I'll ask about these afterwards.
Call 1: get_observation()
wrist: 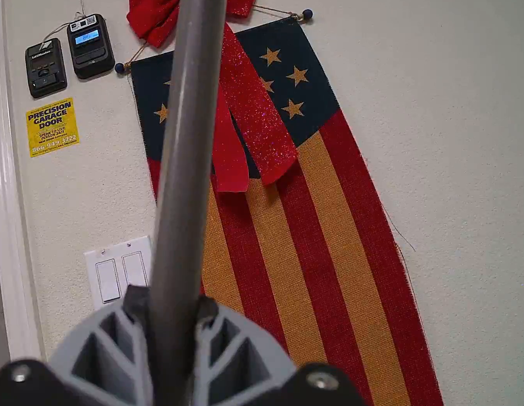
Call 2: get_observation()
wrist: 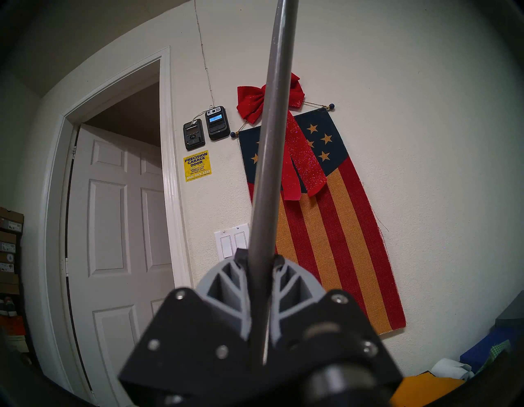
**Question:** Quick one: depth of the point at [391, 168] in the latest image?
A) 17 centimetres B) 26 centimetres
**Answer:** A

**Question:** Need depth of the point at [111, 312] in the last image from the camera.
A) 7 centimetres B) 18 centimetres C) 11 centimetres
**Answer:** B

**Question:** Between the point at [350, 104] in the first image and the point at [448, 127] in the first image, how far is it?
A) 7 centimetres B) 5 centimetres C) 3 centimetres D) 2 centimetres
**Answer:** B

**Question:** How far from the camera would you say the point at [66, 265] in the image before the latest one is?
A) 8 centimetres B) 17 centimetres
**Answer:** B

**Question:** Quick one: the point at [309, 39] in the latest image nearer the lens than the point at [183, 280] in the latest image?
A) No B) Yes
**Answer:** A

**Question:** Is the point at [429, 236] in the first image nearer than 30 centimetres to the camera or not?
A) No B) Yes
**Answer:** B

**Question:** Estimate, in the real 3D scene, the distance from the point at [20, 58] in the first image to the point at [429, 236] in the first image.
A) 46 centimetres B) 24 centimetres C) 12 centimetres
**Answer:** B

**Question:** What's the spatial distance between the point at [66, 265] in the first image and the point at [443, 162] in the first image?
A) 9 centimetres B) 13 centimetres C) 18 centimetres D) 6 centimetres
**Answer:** C

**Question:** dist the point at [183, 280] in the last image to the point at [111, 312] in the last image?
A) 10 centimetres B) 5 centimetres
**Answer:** A

